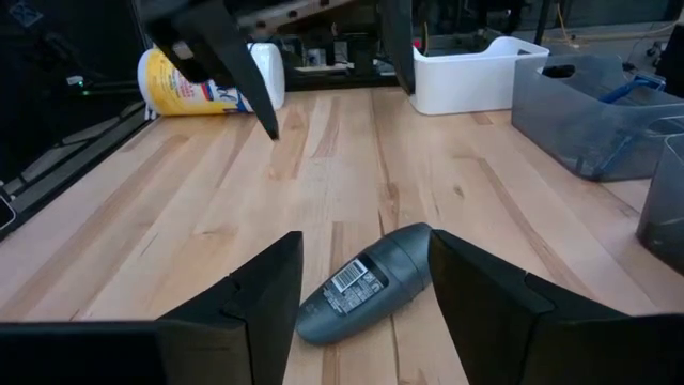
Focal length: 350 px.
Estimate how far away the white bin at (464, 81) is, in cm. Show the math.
Real size ≈ 8.3 cm
Edges: (477, 53), (482, 110)
Size in the image = √((482 − 477)² + (110 − 53)²) = 57 px
Distance = focal length × real size / size in the image = 350 × 8.3 / 57 = 51.0 cm
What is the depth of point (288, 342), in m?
0.086
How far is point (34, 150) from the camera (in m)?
2.427
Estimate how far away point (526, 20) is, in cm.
393.2
